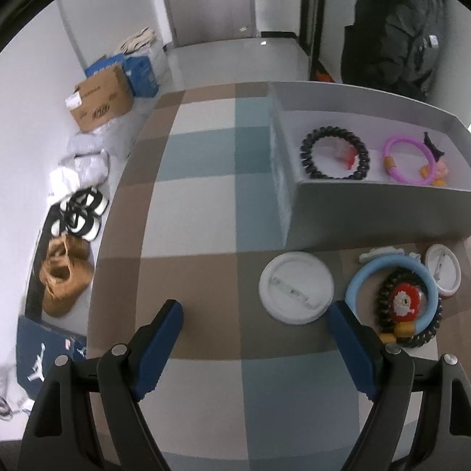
front-most of the grey box near (376, 210), the cardboard box near (103, 97) = grey box
distance camera to the white round lid near (296, 283) (inches) = 4.9
